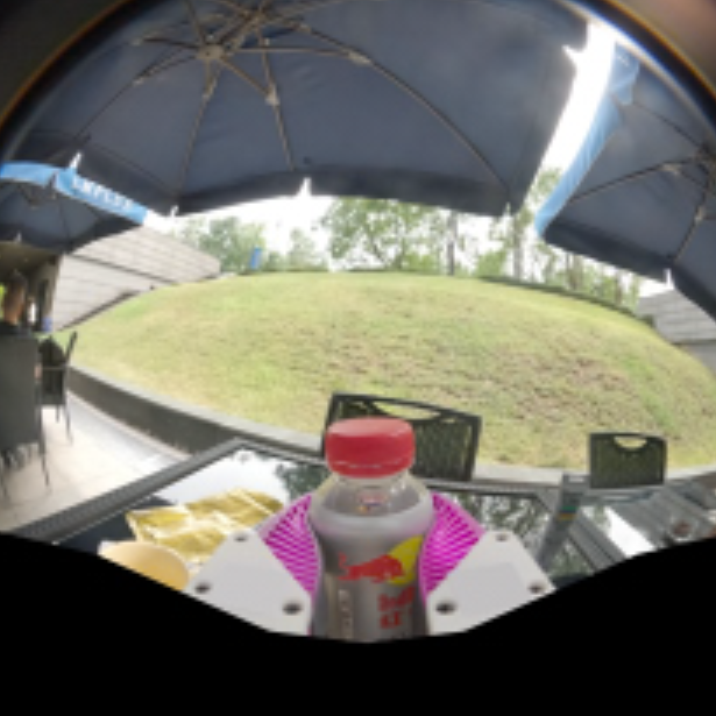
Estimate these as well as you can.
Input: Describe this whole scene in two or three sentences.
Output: A gripper with magenta ribbed fingers holds a bottle above an outdoor table on a patio. Dark chairs stand around, and large dark umbrellas spread overhead. Beyond the patio there is a grassy slope with trees behind it.
Input: Could you check which is nearer to the camera, the grassy slope seen at (x=361, y=326) or the surface at (x=218, y=270)?
Output: The grassy slope seen at (x=361, y=326).
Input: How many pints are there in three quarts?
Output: Six pints
Input: please estimate depth for the surface at (x=123, y=368)
Roughly is fine.
Output: 3.3m.
Input: How far from the camera would you say the surface at (x=197, y=267) is? Roughly is fine.
Output: 5.6m.
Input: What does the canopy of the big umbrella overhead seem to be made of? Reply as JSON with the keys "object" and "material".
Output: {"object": "umbrella canopy", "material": "fabric"}
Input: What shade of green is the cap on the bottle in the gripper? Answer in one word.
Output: Red
